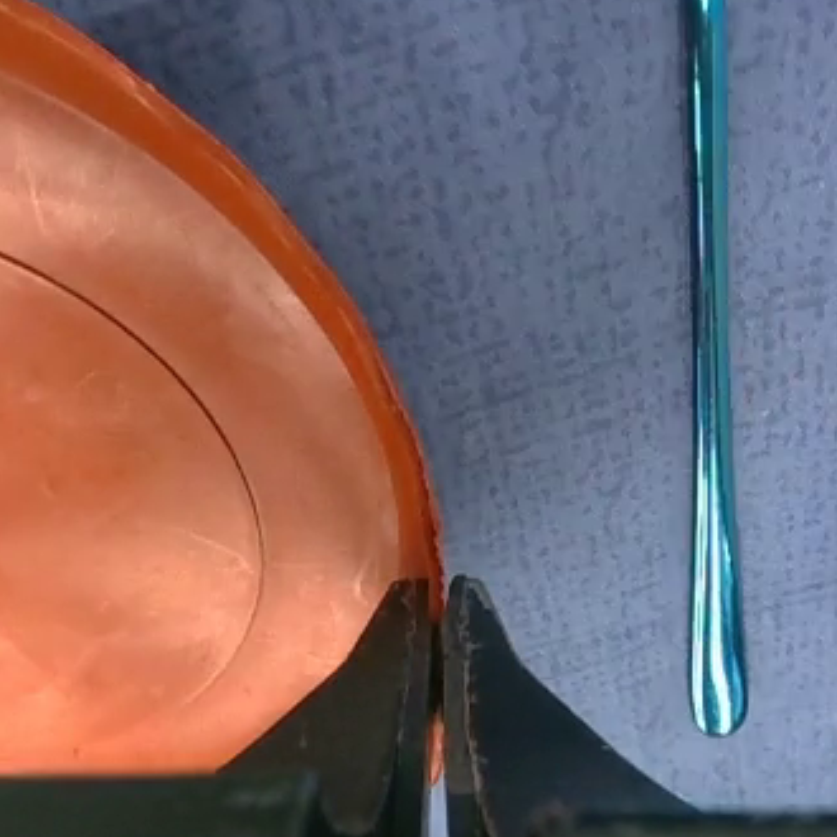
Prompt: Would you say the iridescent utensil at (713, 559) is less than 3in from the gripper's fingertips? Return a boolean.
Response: True

